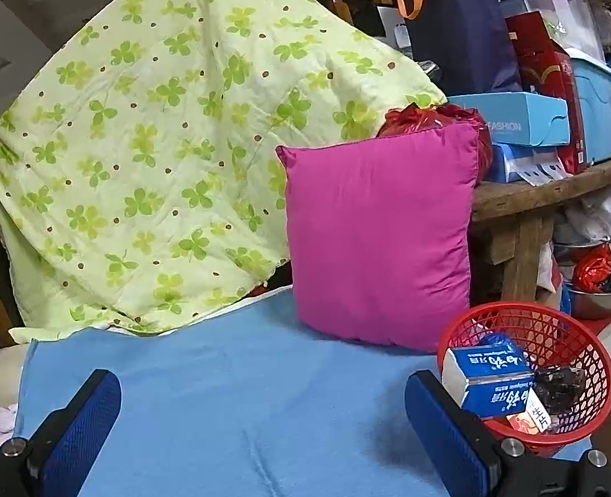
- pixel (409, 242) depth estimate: 20 in.
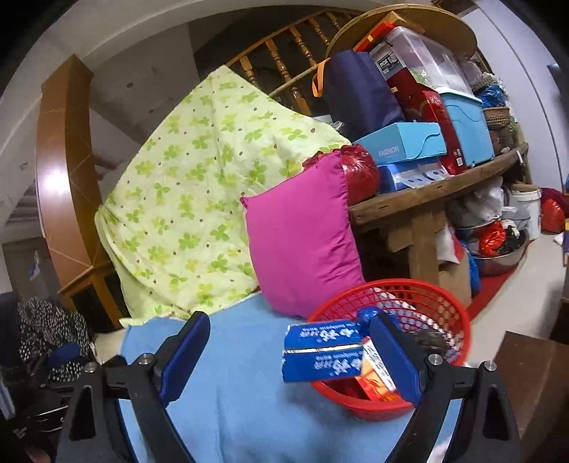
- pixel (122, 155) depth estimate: 110 in.
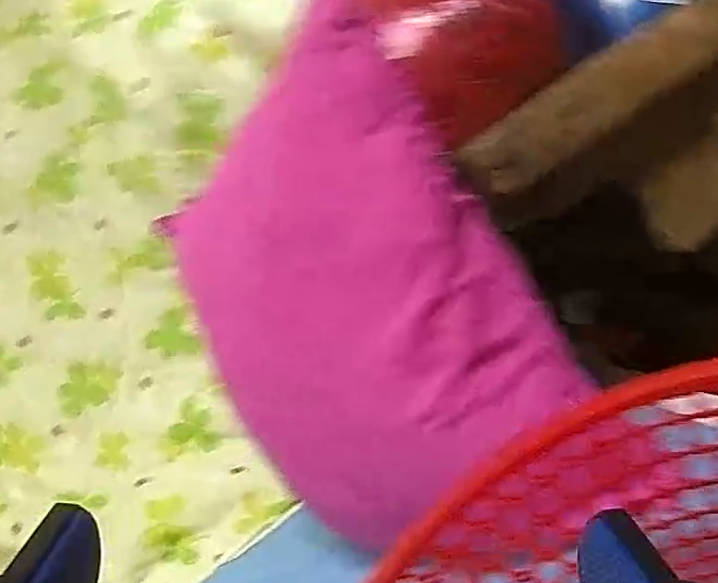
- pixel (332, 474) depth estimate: 19 in.
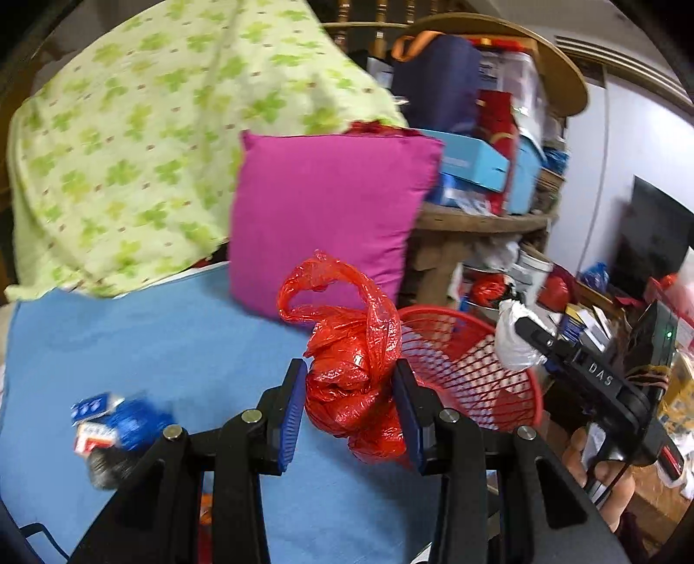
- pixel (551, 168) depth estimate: 43 in.
